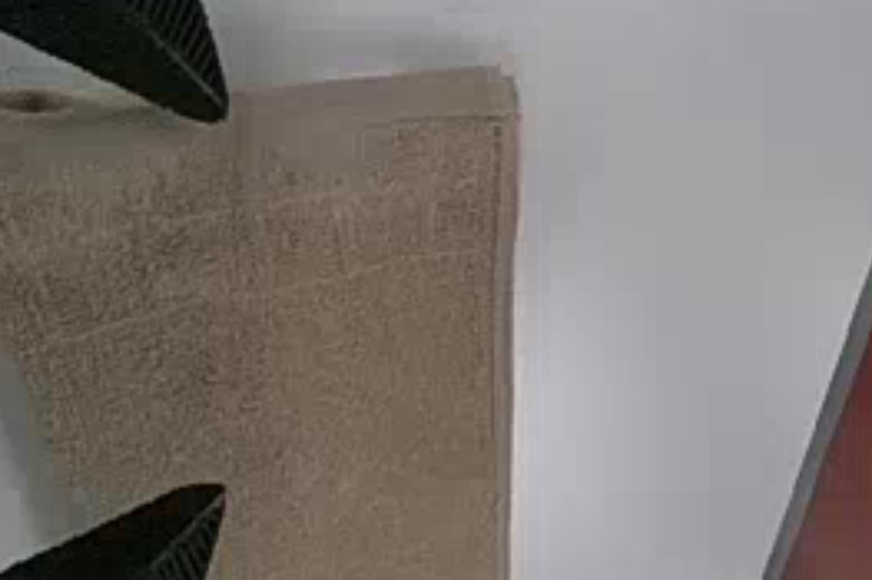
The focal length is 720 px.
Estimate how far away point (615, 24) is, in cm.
26.9
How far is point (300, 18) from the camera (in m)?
0.21
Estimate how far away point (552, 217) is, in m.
0.29
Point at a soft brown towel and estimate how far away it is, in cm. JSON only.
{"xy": [243, 270], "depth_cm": 23.3}
